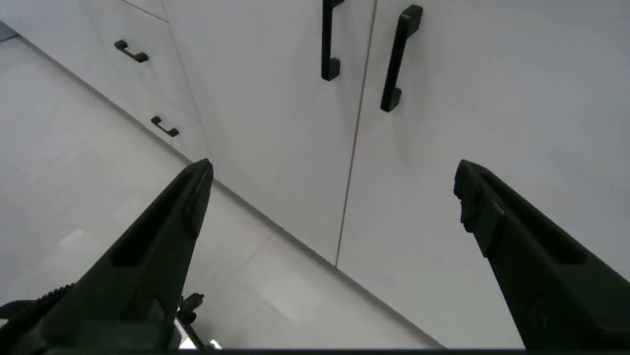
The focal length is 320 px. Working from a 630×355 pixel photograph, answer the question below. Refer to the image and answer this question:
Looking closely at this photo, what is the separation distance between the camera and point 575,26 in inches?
7.92

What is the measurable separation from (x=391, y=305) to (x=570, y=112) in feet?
1.665

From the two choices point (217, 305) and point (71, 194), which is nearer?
point (217, 305)

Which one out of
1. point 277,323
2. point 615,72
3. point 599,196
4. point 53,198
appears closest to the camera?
point 615,72

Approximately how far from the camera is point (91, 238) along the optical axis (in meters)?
0.884

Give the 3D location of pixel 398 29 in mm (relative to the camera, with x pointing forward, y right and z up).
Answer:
(255, 69, 117)

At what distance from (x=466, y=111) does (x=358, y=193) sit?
8.51 inches

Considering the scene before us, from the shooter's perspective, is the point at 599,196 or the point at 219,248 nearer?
the point at 599,196

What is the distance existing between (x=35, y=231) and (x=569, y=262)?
1.179 m

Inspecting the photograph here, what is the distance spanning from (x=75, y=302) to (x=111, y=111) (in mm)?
1416

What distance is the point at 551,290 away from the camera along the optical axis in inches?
2.78

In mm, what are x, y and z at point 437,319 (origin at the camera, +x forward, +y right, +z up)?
(545, 215, -242)

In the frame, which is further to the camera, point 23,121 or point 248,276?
point 23,121

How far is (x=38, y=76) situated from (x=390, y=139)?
168.5 centimetres

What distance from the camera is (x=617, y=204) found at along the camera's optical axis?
9.75 inches

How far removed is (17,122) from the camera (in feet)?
3.935

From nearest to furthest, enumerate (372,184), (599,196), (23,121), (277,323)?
1. (599,196)
2. (372,184)
3. (277,323)
4. (23,121)

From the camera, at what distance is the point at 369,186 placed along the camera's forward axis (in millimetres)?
447

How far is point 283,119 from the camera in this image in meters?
0.487

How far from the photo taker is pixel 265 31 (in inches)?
15.61

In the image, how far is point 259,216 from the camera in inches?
36.47

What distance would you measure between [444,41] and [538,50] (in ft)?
0.222

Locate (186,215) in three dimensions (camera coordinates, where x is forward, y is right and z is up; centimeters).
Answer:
(9.8, -3.8, -1.2)
